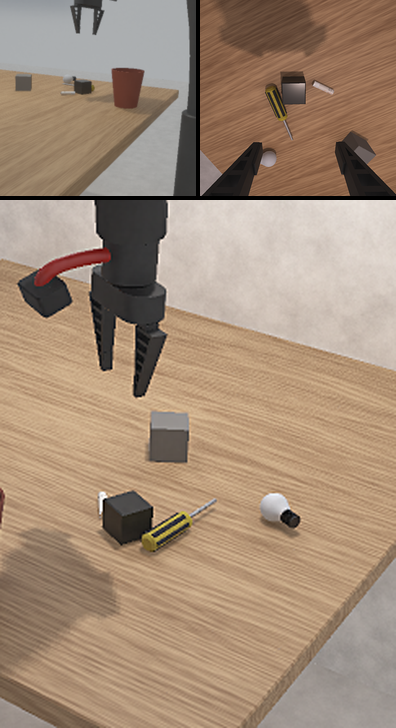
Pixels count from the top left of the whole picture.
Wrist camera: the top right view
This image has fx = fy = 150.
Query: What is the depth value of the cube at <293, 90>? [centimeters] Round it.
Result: 26
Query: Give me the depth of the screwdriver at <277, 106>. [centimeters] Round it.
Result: 29
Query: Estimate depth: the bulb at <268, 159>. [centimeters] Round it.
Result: 33
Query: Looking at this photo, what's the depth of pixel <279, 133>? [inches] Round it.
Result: 14
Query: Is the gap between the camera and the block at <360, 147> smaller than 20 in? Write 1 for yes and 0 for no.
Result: 1
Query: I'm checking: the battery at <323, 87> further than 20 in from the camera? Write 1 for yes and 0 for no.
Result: 0
